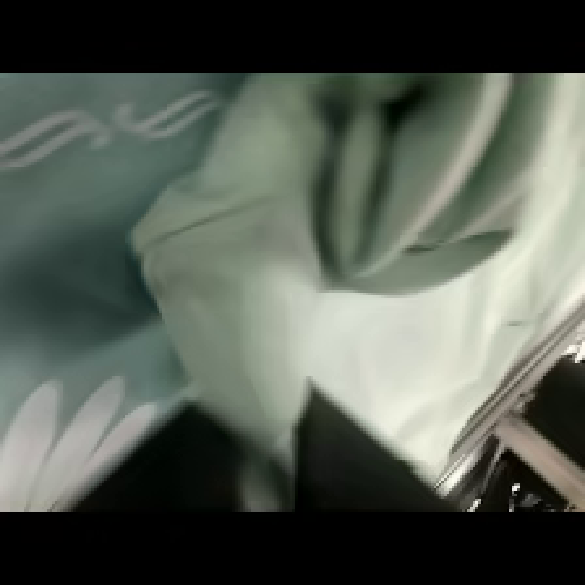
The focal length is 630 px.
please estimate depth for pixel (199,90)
15.4 cm

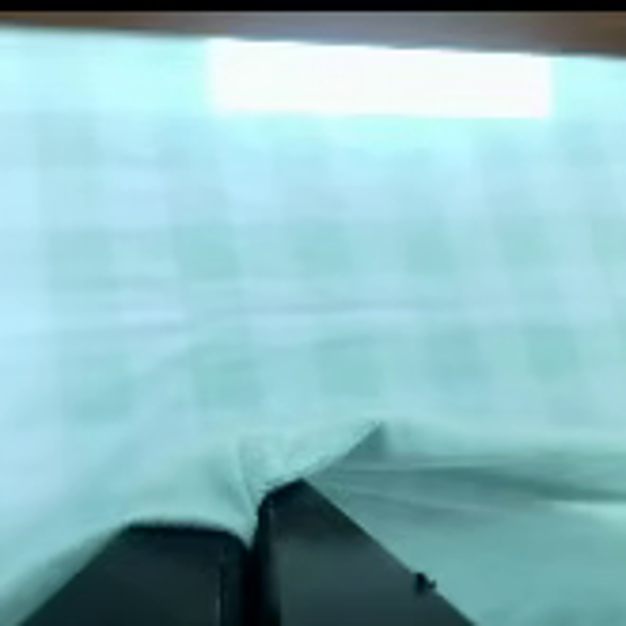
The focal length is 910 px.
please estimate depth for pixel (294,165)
61.5 cm

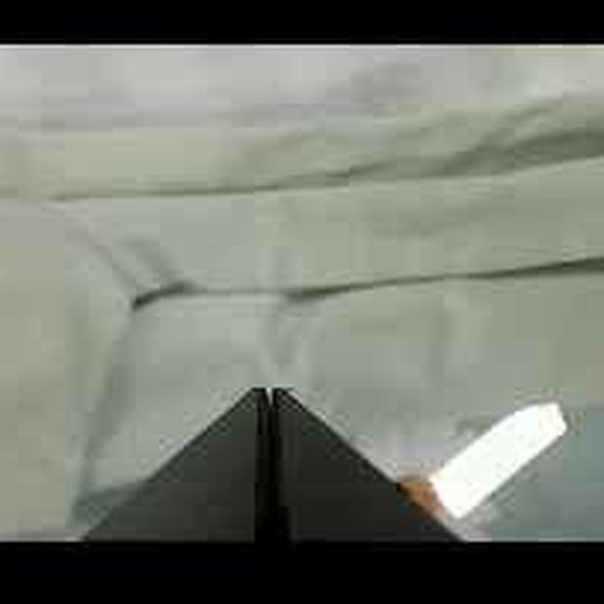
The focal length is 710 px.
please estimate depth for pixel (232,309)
33.9 cm

